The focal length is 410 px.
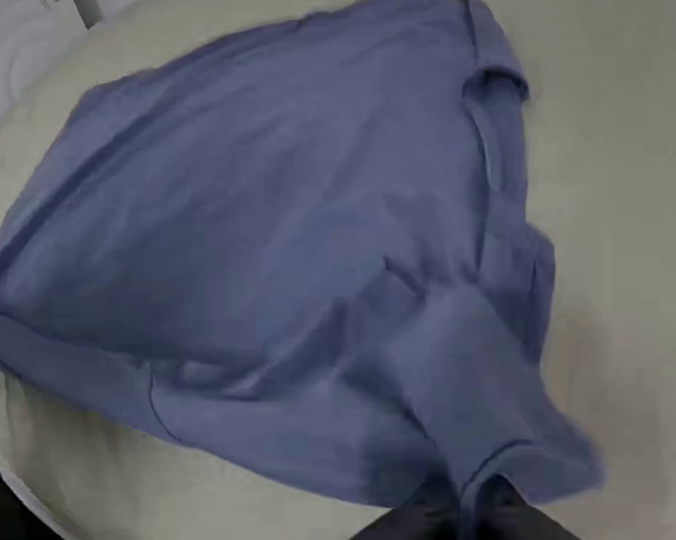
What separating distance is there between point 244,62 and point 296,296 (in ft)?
1.011

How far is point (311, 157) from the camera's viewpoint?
30.7 cm

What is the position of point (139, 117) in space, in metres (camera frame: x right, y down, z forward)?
(-0.234, -0.168, 0.430)

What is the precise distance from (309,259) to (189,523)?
0.551 ft

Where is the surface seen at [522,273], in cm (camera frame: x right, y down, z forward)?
(9.8, 0.1, 20.6)

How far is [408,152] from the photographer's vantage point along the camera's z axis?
0.281m

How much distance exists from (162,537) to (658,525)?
0.846ft

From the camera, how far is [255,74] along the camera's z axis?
0.397 metres

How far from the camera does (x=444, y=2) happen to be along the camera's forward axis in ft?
1.301

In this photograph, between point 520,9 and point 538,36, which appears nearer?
point 538,36

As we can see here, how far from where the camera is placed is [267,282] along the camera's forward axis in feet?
0.848

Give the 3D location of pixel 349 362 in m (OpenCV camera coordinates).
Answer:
(0.005, 0.045, 0.205)

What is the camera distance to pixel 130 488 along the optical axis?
8.50 inches

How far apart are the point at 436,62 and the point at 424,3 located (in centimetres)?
13.5

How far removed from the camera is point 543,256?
8.34 inches

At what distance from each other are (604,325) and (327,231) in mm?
173

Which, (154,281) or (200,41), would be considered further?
(200,41)

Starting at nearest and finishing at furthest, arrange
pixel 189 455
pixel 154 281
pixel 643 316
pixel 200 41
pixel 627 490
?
pixel 627 490 → pixel 643 316 → pixel 189 455 → pixel 154 281 → pixel 200 41

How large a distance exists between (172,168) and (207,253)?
0.384ft

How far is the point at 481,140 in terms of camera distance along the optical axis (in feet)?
0.881

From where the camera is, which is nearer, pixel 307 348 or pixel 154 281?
pixel 307 348

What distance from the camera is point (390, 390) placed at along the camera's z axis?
0.189m

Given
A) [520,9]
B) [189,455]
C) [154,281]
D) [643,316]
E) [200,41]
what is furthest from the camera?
[200,41]
